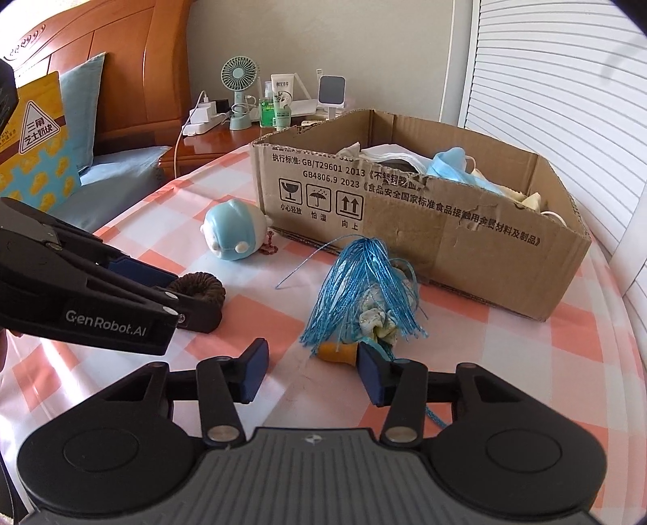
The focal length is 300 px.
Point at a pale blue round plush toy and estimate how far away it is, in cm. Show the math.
Position in the image: (234, 228)
Edge pixels: (221, 259), (246, 203)
Size in pixels = sqrt((246 - 221)^2 + (259 - 203)^2) = 61 px
Real size: about 4.5 cm
Distance = focal length * real size / size in pixels = 300 * 4.5 / 61 = 22.1 cm
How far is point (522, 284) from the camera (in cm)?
16.6
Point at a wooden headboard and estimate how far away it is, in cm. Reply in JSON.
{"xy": [144, 97], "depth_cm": 65.6}
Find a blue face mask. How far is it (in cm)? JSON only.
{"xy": [448, 166], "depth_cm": 21.1}
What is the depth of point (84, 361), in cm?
15.4
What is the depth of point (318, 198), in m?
0.214
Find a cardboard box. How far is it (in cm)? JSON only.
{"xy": [472, 241], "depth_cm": 17.1}
